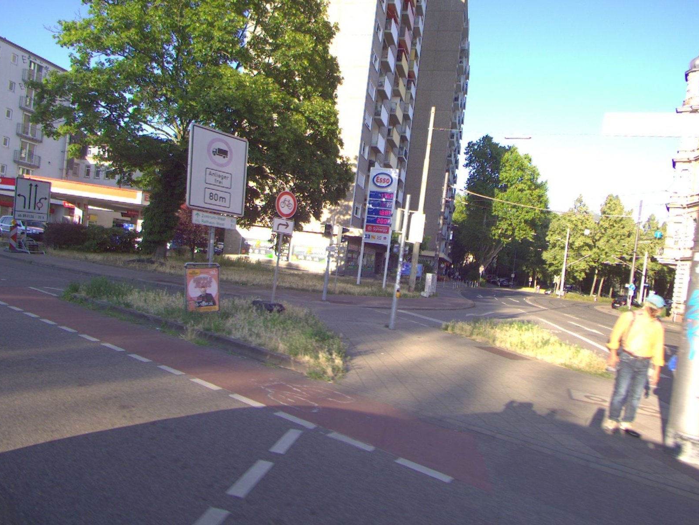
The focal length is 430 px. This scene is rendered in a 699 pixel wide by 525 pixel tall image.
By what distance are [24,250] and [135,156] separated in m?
8.93

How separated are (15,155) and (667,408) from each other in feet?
196

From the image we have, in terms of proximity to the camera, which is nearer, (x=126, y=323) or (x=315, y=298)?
(x=126, y=323)

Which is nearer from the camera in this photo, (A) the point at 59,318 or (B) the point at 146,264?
(A) the point at 59,318

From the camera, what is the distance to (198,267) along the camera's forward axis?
22329 millimetres

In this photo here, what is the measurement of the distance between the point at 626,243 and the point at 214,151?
7594 centimetres

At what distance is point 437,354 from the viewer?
28.5 ft

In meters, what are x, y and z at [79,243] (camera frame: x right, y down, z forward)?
(-14.73, -0.99, 24.61)

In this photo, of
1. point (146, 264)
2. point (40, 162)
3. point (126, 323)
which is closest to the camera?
point (126, 323)

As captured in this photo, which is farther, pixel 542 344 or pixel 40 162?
pixel 40 162

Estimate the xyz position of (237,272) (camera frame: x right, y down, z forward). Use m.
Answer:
(-5.77, 0.54, 22.73)

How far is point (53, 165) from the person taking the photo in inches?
2066

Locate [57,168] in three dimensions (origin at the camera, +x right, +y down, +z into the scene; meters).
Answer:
(-34.05, -10.58, 52.95)

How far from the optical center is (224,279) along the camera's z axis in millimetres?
19359

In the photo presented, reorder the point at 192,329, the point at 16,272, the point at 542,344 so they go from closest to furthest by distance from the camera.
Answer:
1. the point at 192,329
2. the point at 542,344
3. the point at 16,272

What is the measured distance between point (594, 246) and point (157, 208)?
7720 centimetres

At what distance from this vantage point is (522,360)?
9.25 meters

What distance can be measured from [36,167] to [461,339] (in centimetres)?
5588

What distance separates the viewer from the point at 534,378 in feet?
24.7

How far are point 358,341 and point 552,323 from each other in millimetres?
14679

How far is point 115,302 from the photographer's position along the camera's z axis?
31.4 feet

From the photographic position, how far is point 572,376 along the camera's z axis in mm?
8133

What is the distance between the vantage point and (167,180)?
69.3 feet
